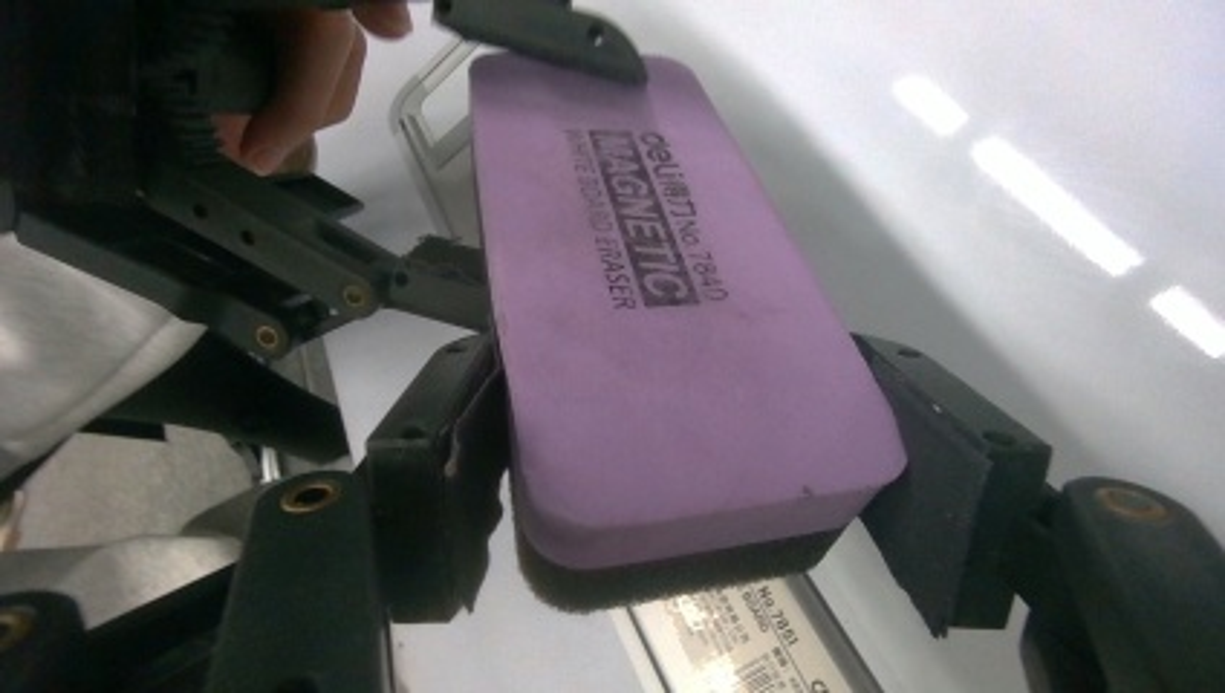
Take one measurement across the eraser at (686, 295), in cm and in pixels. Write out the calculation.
Actual size: about 4.7 cm
Edges: (496, 320), (814, 279)
Size in the image = sqrt((814 - 496)^2 + (320 - 279)^2) = 321 px
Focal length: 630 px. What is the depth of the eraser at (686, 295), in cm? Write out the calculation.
Depth = focal length * actual size / size in the image = 630 * 4.7 / 321 = 9.2 cm
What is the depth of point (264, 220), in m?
0.12
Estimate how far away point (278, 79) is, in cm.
14.6
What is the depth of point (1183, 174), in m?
0.14
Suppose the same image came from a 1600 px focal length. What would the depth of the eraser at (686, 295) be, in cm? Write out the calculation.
Depth = focal length * actual size / size in the image = 1600 * 4.7 / 321 = 23.4 cm
